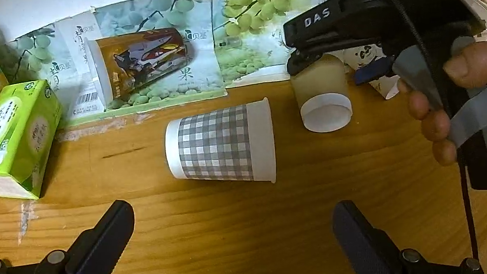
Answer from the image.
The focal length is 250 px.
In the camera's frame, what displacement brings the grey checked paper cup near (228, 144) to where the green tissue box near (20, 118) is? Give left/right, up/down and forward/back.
Left 0.219 metres, up 0.023 metres and forward 0.015 metres
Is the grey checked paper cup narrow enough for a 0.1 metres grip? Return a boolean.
True
